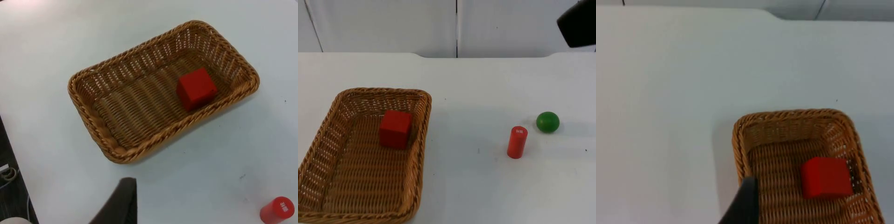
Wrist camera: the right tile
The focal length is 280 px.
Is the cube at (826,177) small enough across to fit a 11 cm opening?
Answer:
Yep.
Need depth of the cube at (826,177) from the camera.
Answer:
Roughly 0.399 m.
